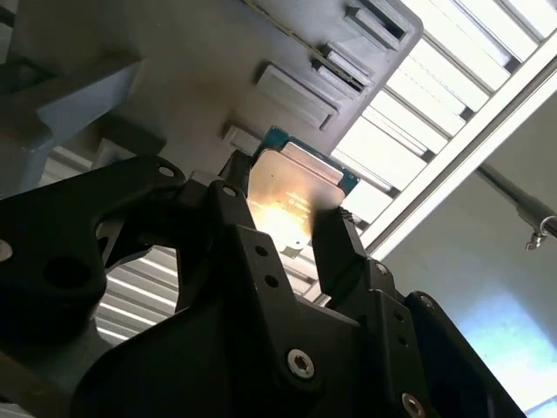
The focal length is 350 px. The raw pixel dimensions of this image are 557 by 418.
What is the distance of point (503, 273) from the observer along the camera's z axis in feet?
4.864

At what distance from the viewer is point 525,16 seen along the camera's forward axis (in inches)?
8.74

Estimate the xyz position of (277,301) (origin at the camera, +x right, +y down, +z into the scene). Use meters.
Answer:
(0.000, 0.020, 0.073)

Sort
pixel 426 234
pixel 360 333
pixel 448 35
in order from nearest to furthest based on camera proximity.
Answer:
pixel 360 333 < pixel 448 35 < pixel 426 234

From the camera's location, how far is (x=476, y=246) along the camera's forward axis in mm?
1397

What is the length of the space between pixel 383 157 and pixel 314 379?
0.237 m

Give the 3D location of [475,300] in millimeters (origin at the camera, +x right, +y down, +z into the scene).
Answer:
(908, 421, 1567)

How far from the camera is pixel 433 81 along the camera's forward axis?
243 mm

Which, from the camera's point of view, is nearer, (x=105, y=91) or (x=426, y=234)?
(x=105, y=91)

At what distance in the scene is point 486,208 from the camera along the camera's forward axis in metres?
1.298

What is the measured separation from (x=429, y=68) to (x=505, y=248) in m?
1.458

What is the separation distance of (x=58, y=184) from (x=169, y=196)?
0.029 m

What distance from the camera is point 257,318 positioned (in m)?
0.067

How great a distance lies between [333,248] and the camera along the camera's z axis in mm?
139

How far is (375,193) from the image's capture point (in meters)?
0.290

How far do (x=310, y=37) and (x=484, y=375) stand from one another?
204 millimetres

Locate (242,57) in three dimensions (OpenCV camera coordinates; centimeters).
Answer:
(-2.3, -9.9, 22.5)

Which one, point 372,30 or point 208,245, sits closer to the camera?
point 208,245

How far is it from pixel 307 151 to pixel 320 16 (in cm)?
12.4

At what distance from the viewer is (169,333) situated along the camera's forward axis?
0.066m

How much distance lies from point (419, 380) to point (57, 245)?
3.11 inches

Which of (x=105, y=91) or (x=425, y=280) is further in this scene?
(x=425, y=280)

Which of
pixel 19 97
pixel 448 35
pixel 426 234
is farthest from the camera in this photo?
pixel 426 234
